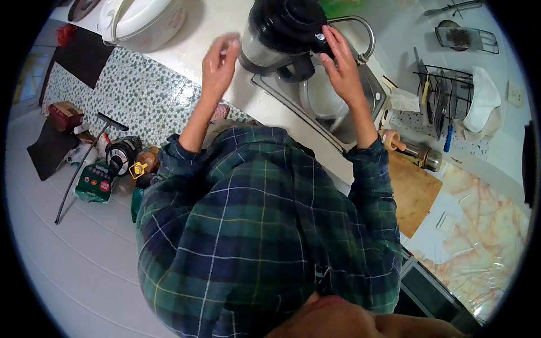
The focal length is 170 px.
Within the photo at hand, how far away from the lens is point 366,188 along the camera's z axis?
0.355 metres

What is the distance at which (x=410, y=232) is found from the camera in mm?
540

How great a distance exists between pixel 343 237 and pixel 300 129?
46.8 cm

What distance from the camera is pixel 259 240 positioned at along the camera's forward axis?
0.190 metres

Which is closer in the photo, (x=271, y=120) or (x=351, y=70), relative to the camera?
(x=351, y=70)

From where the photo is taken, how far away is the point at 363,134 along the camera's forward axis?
31.1 centimetres

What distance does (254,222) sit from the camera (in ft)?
0.677

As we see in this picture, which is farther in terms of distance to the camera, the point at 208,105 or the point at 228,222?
the point at 208,105

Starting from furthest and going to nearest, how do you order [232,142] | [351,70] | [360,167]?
1. [232,142]
2. [360,167]
3. [351,70]

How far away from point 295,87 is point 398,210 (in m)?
0.730

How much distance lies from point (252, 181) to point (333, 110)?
71.8 cm

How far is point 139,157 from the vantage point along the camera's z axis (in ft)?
3.118

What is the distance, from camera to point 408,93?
47.1cm

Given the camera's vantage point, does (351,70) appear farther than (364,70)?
No

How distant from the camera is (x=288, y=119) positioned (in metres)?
0.598

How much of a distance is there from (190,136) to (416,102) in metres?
0.742

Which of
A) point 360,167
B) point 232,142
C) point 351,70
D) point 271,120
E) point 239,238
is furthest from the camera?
point 271,120

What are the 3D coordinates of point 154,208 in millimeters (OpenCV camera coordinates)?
(-167, 62, 202)

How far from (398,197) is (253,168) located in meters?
0.692

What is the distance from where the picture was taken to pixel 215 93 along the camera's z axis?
0.877 ft

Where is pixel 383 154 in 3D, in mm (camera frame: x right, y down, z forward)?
(235, -21, 311)

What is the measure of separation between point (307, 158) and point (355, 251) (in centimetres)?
21.3

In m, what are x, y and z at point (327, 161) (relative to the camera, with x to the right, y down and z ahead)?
(0.234, -0.012, 0.699)
